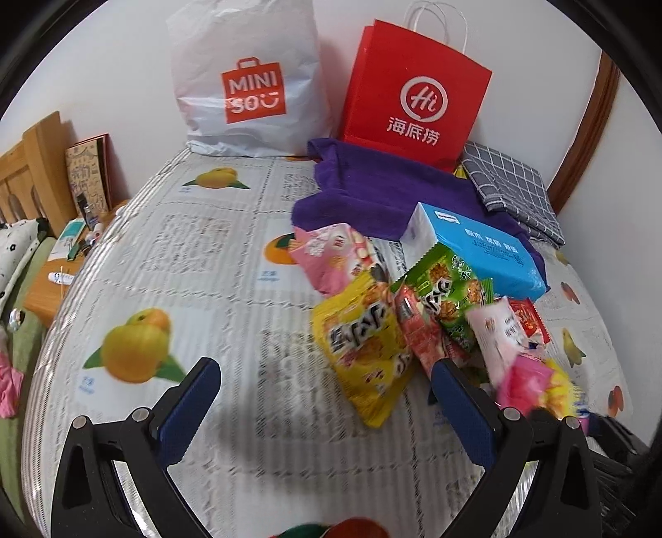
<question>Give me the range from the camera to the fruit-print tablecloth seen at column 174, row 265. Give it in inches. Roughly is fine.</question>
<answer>8 in</answer>
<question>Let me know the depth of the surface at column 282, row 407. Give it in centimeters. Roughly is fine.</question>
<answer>14 cm</answer>
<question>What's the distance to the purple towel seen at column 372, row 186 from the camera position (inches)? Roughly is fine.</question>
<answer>14 in</answer>
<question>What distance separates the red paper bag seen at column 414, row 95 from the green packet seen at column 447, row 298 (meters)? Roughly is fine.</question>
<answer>0.35 m</answer>
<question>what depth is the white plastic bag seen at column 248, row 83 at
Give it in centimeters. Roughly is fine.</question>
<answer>26 cm</answer>
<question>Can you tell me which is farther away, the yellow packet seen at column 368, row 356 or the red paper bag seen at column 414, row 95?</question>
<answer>the red paper bag</answer>
